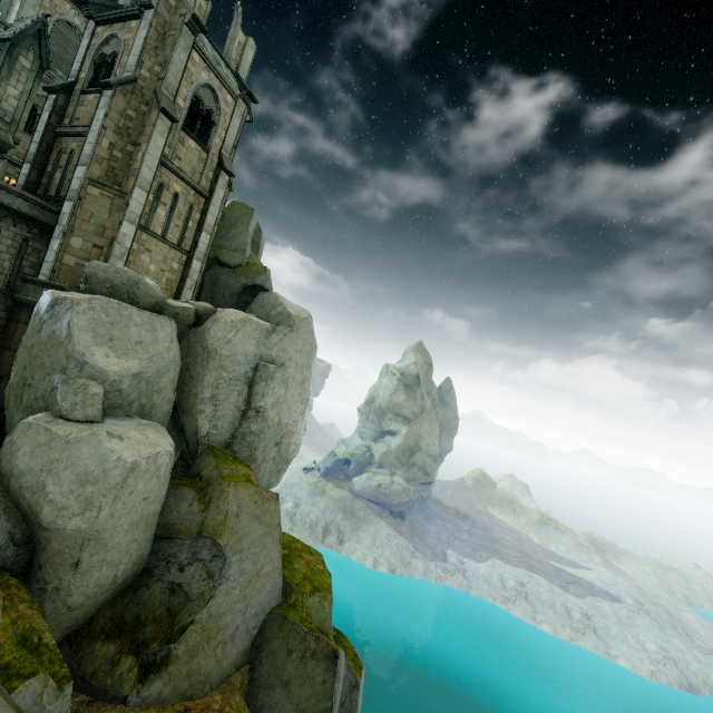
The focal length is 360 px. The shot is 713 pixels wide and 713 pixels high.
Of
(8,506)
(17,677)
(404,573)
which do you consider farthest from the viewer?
(404,573)

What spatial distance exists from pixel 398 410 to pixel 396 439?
5.43m

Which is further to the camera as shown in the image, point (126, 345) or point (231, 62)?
point (231, 62)

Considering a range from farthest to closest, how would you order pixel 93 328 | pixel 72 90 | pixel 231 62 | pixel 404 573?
1. pixel 404 573
2. pixel 231 62
3. pixel 72 90
4. pixel 93 328

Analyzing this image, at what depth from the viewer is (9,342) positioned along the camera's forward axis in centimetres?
1501

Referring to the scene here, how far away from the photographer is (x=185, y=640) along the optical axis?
12.5 metres

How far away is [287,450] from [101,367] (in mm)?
10806

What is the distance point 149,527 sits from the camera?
1283 cm

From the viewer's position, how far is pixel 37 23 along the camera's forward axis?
13.5 meters

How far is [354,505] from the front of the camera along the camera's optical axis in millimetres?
52344

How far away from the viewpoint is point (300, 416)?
21969 mm

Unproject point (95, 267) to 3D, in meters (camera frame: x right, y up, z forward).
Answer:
(-10.81, 3.66, 14.75)

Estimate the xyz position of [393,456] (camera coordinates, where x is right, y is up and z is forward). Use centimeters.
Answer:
(617, -1649, 5897)

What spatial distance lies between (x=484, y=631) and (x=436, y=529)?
1477 centimetres

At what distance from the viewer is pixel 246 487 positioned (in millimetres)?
15391

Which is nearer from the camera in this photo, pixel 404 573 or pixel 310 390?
pixel 310 390

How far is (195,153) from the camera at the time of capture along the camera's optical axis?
19031mm

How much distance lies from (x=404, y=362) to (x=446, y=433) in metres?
17.6

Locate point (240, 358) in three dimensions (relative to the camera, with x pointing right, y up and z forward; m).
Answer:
(-5.79, -0.08, 17.73)

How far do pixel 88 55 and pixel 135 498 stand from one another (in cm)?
2154

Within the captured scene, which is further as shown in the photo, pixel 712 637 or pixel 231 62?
pixel 712 637

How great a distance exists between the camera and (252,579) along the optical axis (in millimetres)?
14500

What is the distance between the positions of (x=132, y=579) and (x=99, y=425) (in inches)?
230
